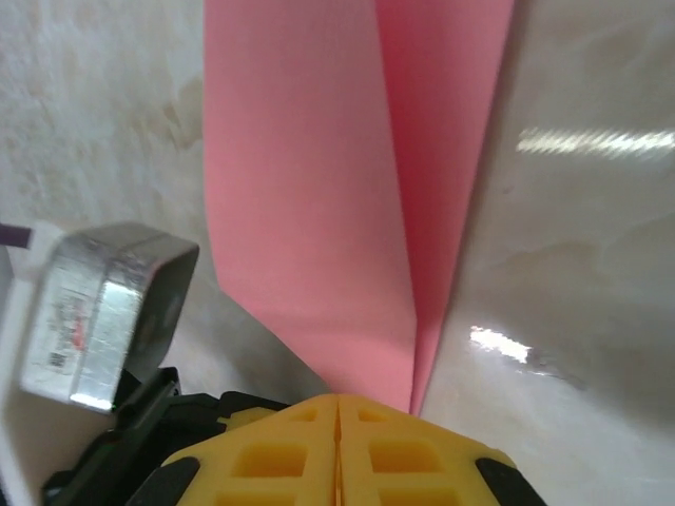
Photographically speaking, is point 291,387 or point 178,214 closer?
point 291,387

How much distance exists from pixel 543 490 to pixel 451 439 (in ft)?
0.191

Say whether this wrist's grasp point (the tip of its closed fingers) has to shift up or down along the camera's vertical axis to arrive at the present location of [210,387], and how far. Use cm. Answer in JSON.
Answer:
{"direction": "down", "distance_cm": 3.4}

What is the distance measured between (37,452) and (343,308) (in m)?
0.089

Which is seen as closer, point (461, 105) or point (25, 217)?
point (461, 105)

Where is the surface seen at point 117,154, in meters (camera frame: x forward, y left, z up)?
(0.229, 0.123, 0.058)

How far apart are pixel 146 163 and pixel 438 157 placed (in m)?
0.163

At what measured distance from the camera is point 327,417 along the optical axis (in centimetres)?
7.7

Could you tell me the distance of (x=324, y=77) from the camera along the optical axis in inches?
4.46

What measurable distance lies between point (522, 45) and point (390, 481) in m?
0.086

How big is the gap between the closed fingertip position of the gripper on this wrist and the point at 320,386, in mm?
65

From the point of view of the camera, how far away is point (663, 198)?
0.076m

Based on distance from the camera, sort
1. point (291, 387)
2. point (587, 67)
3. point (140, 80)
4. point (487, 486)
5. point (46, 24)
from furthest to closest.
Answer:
point (46, 24) > point (140, 80) > point (291, 387) > point (587, 67) > point (487, 486)

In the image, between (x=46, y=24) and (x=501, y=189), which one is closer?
(x=501, y=189)

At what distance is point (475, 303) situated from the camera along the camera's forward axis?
10.6 cm

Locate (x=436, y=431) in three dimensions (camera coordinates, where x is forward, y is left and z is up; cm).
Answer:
(7.2, -1.7, -3.0)

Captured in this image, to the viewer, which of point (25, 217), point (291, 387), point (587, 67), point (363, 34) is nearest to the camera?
point (587, 67)

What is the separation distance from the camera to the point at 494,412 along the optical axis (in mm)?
110

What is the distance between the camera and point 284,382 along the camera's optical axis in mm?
172

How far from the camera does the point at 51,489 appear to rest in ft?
0.361

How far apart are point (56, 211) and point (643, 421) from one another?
0.391 meters

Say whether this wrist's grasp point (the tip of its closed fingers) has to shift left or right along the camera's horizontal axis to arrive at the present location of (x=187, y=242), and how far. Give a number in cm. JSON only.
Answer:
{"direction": "left", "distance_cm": 4.6}

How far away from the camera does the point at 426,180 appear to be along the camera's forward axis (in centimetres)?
10.6

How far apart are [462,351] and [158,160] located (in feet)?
0.541

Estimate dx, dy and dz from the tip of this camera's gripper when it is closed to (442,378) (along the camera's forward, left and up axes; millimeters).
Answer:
(25, -29, 1)

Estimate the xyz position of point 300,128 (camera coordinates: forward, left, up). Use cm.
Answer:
(12.0, 1.1, 3.8)

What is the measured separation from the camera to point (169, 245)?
117mm
